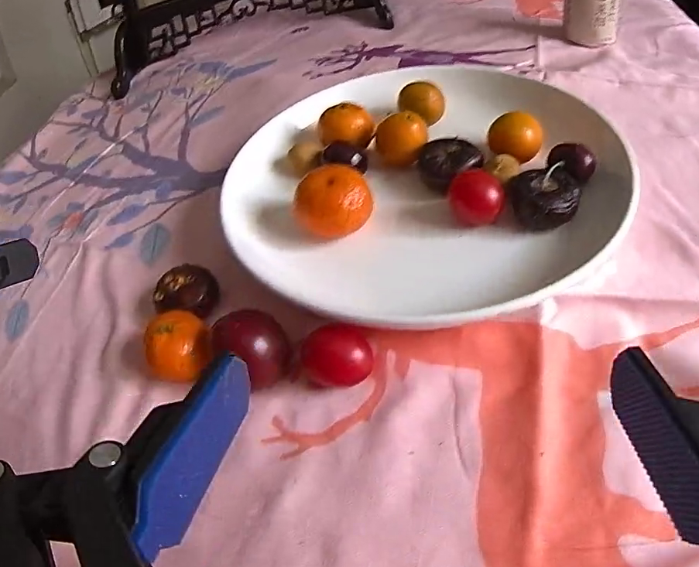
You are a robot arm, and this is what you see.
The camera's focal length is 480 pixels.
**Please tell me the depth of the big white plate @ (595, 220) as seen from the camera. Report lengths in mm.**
Estimated at 232mm.

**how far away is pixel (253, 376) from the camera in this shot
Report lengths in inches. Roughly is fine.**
The camera is 8in from pixel (253, 376).

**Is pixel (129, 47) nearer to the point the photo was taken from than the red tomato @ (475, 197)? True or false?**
False

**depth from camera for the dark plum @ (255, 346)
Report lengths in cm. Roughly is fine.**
Depth: 21cm.

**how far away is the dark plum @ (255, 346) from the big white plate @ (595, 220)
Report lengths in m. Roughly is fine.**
Straight line: 0.19m.

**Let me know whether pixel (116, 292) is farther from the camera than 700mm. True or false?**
False

